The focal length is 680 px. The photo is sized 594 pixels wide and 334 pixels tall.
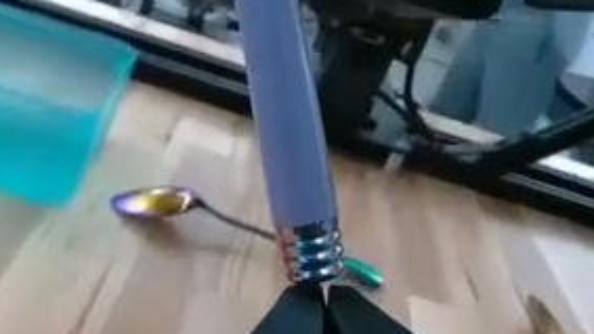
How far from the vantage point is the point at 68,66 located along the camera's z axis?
17.99 inches

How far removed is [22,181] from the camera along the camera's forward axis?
37.6 centimetres

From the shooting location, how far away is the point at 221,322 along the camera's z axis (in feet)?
1.138

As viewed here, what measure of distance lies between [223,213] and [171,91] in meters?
0.185

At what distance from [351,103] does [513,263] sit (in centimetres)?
19.1

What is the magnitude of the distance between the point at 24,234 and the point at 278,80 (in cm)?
29.0

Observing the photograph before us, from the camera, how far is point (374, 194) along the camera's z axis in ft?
1.782

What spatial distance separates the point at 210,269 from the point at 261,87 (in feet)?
0.946

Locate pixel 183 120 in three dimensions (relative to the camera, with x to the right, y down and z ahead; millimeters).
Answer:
(-92, -37, 546)

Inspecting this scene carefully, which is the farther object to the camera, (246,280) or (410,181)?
(410,181)

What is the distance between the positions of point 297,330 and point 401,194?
0.484 meters

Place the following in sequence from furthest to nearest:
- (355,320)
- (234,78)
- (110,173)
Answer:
(234,78)
(110,173)
(355,320)

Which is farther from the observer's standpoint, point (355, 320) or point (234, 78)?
point (234, 78)

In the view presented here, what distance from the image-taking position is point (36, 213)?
0.376m

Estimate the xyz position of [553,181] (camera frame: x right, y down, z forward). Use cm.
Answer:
(24.4, 1.5, 66.2)

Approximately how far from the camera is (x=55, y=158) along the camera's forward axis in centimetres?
37.3

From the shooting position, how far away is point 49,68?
45.7 cm

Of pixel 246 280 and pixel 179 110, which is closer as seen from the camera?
pixel 246 280

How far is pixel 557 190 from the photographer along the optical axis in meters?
0.643

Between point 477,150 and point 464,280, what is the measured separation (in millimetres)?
186

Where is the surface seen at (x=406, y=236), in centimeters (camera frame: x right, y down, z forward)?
(7.9, 5.1, 49.9)

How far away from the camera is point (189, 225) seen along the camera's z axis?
0.418m

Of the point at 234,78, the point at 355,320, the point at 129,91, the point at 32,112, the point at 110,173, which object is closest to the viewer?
the point at 355,320
